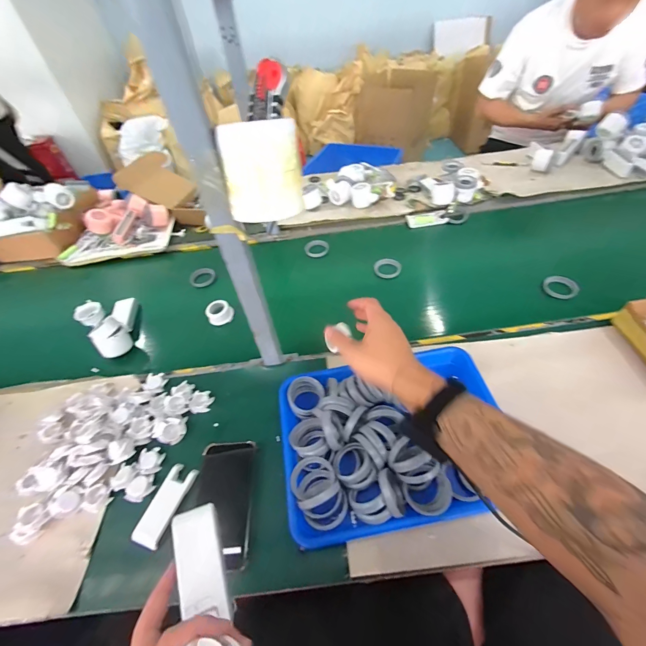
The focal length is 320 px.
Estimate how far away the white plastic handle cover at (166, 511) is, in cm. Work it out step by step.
Opposite edges: (183, 465), (138, 545)
Real size ≈ 13.2 cm
Size in pixels = √((183 − 138)² + (545 − 465)²) = 92 px
Distance = focal length × real size / size in pixels = 320 × 13.2 / 92 = 45.9 cm
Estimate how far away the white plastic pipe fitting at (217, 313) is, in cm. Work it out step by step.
Opposite edges: (204, 313), (234, 313)
Real size ≈ 6.5 cm
Size in pixels = 234 − 204 = 30 px
Distance = focal length × real size / size in pixels = 320 × 6.5 / 30 = 69.3 cm
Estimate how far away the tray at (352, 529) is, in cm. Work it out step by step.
Opposite edges: (282, 443), (496, 403)
Real size ≈ 32.1 cm
Size in pixels = √((496 − 282)² + (443 − 403)²) = 218 px
Distance = focal length × real size / size in pixels = 320 × 32.1 / 218 = 47.1 cm
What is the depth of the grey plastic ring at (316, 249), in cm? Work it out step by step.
Opposite edges: (303, 248), (329, 248)
Real size ≈ 6.7 cm
Size in pixels = 329 − 303 = 26 px
Distance = focal length × real size / size in pixels = 320 × 6.7 / 26 = 82.5 cm
